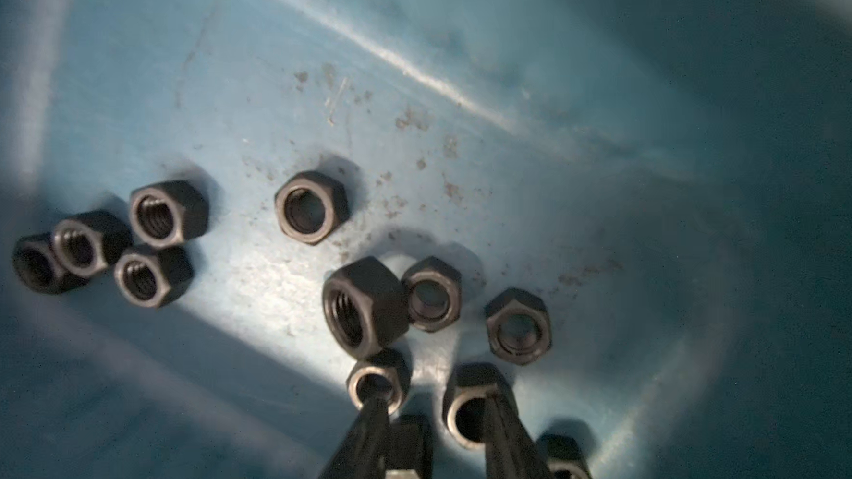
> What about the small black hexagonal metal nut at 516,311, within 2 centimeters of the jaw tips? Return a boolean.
false
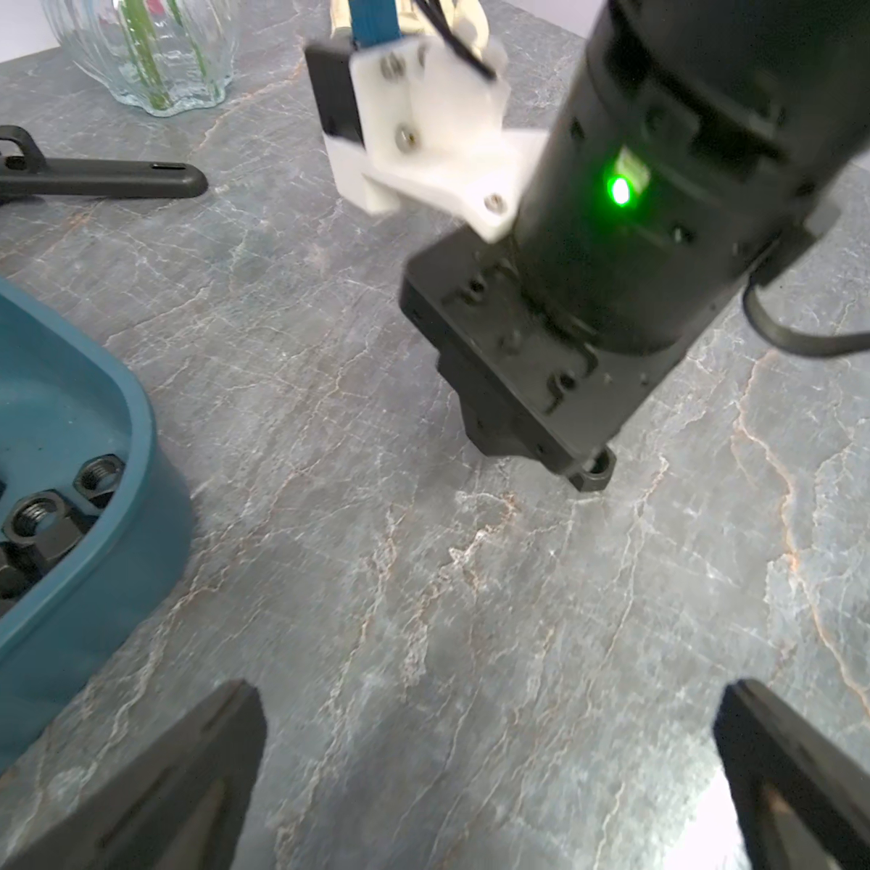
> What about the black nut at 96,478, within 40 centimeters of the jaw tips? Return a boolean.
true
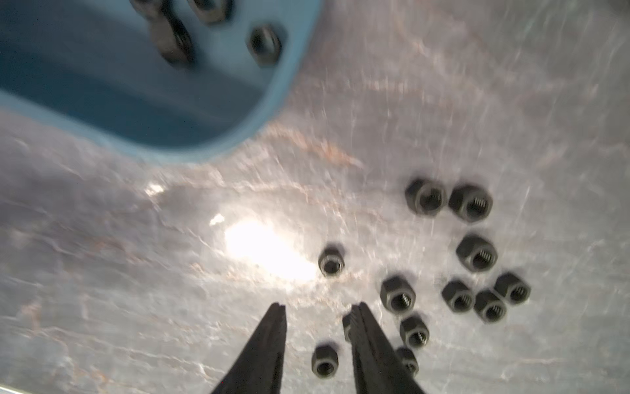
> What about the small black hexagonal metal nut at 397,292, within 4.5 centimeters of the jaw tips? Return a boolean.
false
